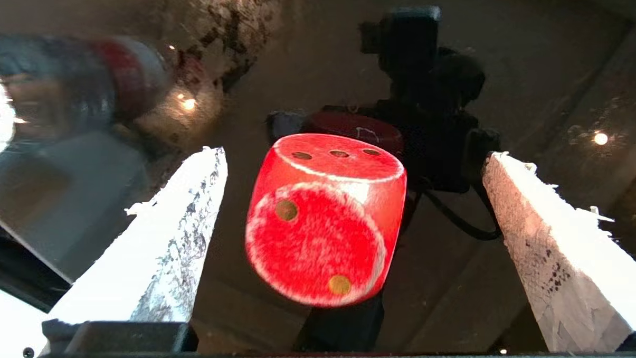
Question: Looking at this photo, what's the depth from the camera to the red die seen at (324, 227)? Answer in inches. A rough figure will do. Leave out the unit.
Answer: 4

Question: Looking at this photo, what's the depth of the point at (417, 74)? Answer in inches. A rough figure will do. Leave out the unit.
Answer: 5

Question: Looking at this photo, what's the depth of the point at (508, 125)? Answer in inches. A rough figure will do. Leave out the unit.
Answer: 5

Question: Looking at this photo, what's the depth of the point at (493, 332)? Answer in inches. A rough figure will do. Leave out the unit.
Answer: 7

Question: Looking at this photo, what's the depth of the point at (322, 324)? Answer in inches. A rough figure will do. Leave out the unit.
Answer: 7

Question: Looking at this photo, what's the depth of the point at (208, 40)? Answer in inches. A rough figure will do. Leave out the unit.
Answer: 6

